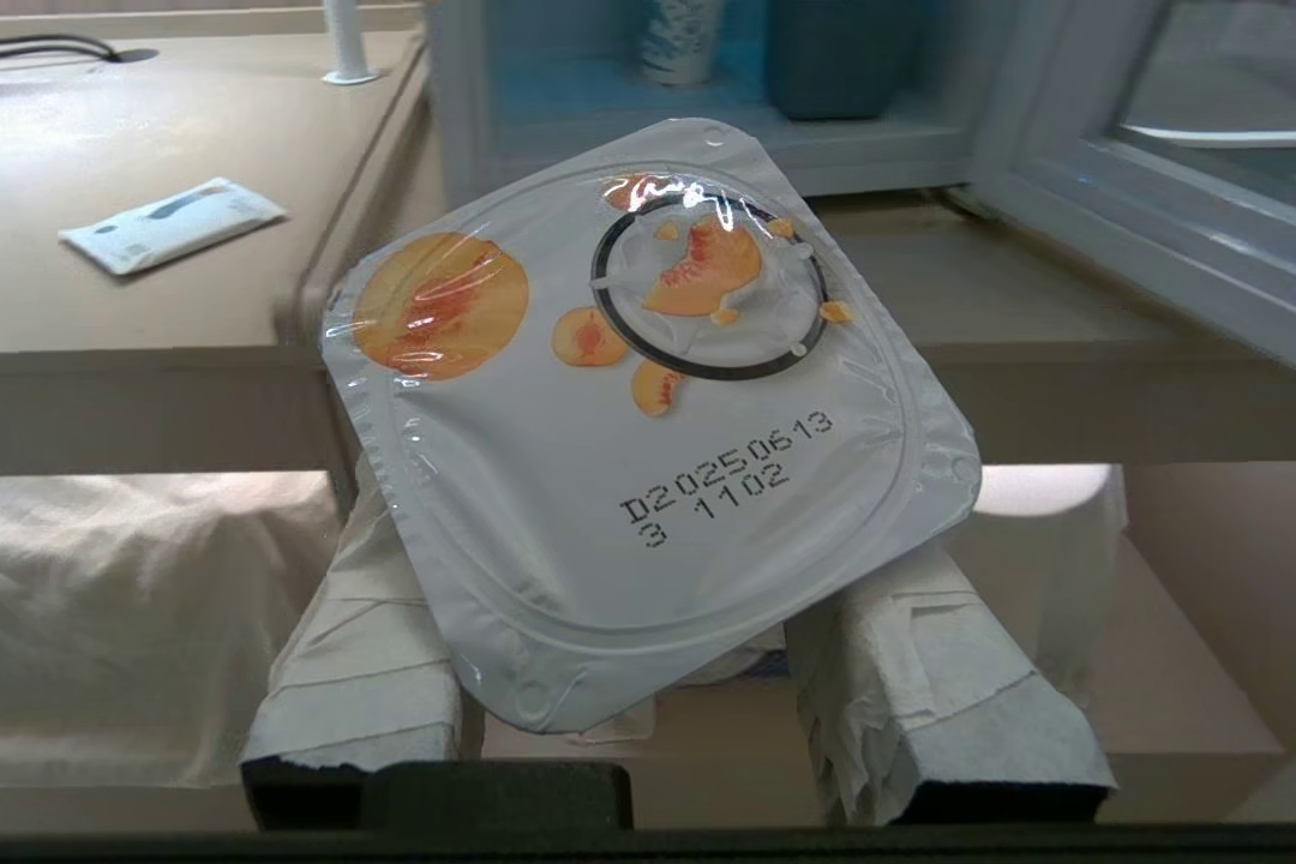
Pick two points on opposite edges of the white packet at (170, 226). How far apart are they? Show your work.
Real size ≈ 12.0 cm
Edges: (88, 255), (262, 195)
Size in pixels = √((262 − 88)² + (255 − 195)²) = 184 px
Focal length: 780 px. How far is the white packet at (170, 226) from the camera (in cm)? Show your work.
Depth = focal length × real size / size in pixels = 780 × 12.0 / 184 = 50.9 cm
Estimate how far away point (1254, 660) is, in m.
0.782
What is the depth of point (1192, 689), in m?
0.811
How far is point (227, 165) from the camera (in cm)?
63.0
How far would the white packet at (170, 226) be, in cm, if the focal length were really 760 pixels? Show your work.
Depth = focal length × real size / size in pixels = 760 × 12.0 / 184 = 49.6 cm
